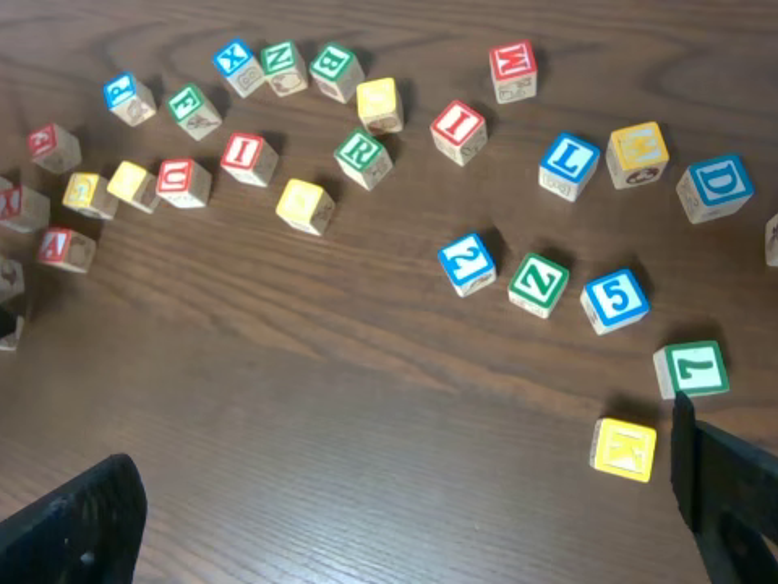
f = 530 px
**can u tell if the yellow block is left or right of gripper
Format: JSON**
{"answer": "right"}

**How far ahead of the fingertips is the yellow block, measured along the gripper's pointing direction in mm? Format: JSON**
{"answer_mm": 168}

